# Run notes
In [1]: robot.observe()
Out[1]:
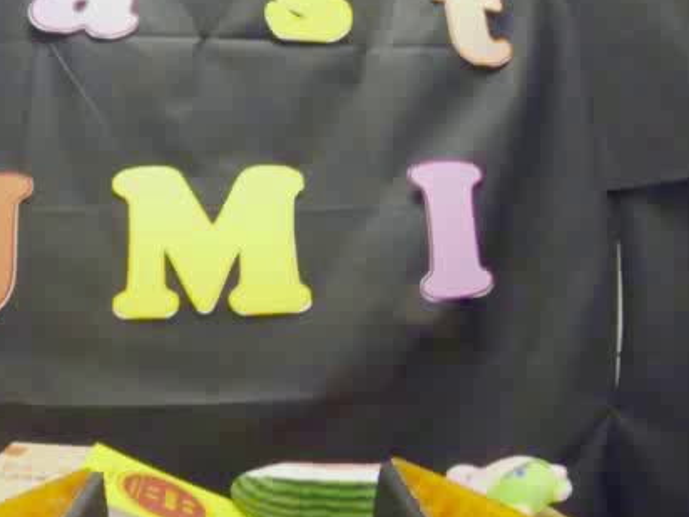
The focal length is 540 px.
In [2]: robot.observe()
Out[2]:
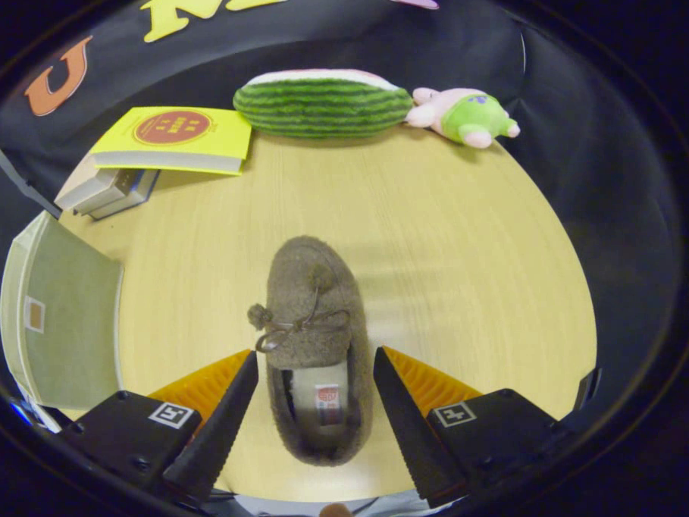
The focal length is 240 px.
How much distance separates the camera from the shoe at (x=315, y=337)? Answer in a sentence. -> The shoe at (x=315, y=337) has a depth from the camera of 16.0 cm.
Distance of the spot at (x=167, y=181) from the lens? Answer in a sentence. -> The distance from the camera to the spot at (x=167, y=181) is 34.2 cm.
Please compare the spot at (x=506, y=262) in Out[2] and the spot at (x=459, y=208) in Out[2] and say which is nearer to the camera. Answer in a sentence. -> Comparing the spot at (x=506, y=262) in Out[2] with the spot at (x=459, y=208) in Out[2], the nearer to the camera is the spot at (x=506, y=262) in Out[2].
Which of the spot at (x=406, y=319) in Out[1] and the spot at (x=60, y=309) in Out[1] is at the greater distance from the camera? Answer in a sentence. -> When the spot at (x=406, y=319) in Out[1] and the spot at (x=60, y=309) in Out[1] are compared by camera distance, the farther is the spot at (x=406, y=319) in Out[1].
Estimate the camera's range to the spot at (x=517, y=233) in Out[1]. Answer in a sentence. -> In camera coordinates, the spot at (x=517, y=233) in Out[1] has a depth of 99.9 cm.
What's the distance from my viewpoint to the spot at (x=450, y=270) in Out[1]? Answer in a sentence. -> The distance between the lens and the spot at (x=450, y=270) in Out[1] is 96.1 cm.
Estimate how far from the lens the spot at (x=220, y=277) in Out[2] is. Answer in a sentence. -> Judging by eye, the spot at (x=220, y=277) in Out[2] is 24.8 cm from the camera.
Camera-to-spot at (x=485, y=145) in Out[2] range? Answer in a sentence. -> The range from the camera to the spot at (x=485, y=145) in Out[2] is 30.7 cm.
